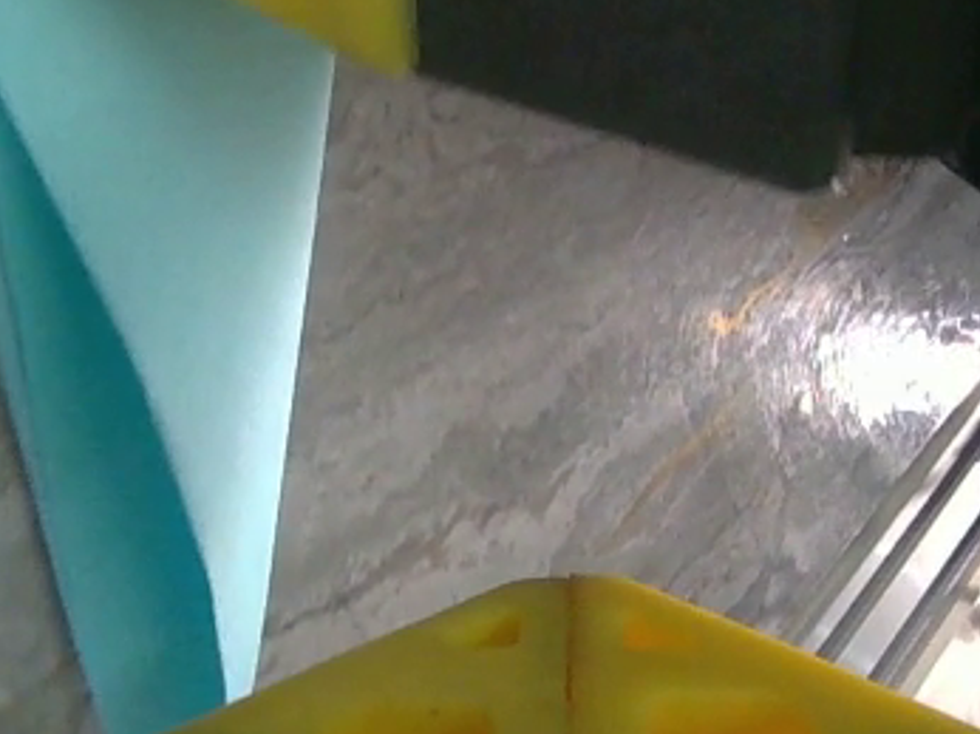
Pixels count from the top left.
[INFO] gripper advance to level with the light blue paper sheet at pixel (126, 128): 1.2 inches
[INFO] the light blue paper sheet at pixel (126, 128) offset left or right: left: 1.6 inches
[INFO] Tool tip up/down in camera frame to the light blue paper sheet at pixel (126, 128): up
